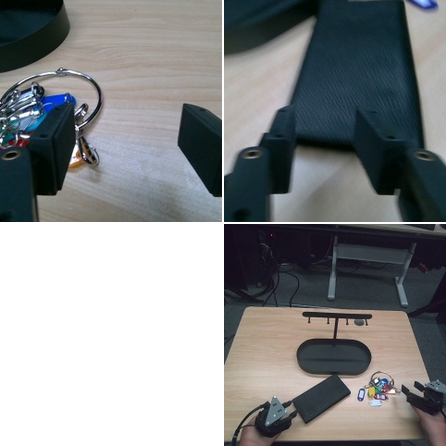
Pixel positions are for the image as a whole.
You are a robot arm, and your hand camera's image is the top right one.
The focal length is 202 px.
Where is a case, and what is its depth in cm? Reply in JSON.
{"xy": [360, 69], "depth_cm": 17.2}
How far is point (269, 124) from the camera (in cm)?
16.5
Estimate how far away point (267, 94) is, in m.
0.184
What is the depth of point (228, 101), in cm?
18.4
